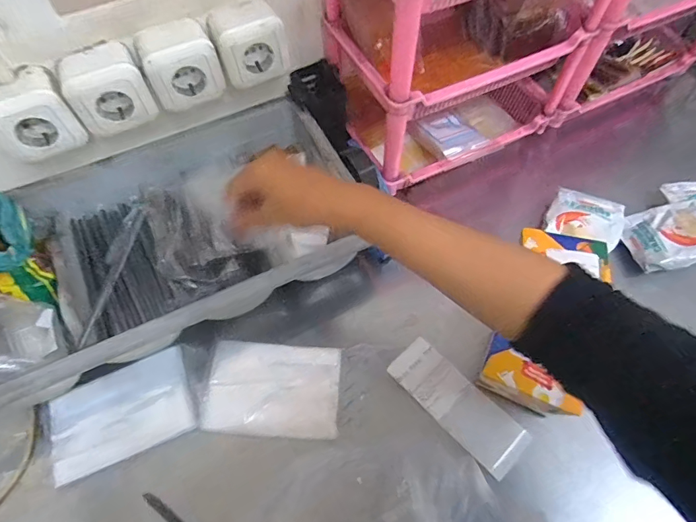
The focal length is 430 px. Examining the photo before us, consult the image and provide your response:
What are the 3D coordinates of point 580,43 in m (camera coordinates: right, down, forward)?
(0.289, -0.271, 0.530)

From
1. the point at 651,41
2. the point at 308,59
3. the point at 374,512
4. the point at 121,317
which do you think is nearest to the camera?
the point at 374,512

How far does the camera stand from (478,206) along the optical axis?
729mm

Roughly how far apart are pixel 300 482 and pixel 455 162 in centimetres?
46.0

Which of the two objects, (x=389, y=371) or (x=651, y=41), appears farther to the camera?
(x=651, y=41)

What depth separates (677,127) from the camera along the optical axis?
0.87 meters

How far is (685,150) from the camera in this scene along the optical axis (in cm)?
89.2

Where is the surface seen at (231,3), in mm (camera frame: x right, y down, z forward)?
(-134, -295, 487)

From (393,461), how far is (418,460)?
0.03m

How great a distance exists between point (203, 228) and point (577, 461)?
49.2 centimetres

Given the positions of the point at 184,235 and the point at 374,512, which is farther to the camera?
the point at 184,235

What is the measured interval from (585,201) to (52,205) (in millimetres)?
723

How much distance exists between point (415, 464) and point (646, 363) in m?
0.28

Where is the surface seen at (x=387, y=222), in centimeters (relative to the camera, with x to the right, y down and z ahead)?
(3.2, -3.2, 34.8)

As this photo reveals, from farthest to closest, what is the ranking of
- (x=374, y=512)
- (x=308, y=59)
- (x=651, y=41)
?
(x=651, y=41)
(x=308, y=59)
(x=374, y=512)

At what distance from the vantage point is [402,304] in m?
0.66

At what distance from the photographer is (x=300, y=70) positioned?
1.936 ft

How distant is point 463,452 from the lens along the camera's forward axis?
1.575ft

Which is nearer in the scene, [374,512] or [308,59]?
[374,512]

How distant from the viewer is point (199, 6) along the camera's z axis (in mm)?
473

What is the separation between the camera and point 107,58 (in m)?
0.47

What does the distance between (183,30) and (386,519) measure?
1.900 feet

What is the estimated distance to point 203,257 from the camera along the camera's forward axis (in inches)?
19.77
